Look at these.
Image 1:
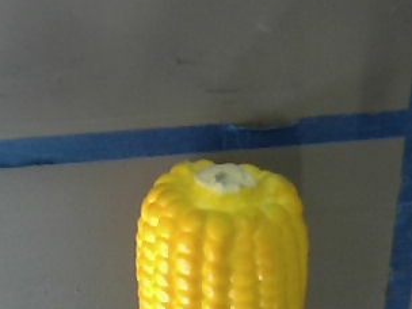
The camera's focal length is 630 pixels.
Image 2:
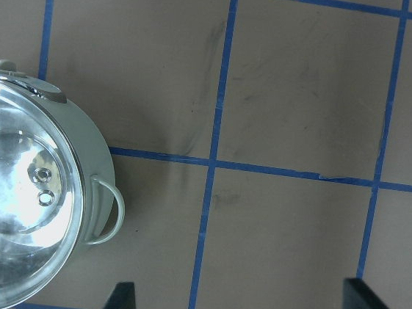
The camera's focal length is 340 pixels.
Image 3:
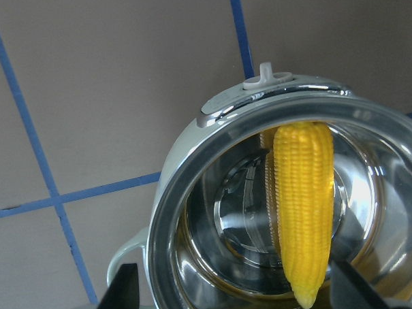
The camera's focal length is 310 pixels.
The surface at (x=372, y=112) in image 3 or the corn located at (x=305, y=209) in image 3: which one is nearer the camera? The surface at (x=372, y=112) in image 3.
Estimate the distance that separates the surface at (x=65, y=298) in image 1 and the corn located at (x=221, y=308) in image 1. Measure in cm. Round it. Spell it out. Seven centimetres.
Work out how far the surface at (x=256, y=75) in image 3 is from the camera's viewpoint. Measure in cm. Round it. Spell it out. Thirty-two centimetres.
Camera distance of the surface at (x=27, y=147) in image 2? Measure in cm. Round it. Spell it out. Forty centimetres.
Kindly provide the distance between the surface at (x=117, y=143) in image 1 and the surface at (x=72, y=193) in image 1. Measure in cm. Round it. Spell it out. Two centimetres.
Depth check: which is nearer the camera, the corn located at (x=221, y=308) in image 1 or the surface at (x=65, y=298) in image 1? The corn located at (x=221, y=308) in image 1.
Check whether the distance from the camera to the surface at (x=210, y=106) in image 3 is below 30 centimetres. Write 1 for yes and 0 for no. 1
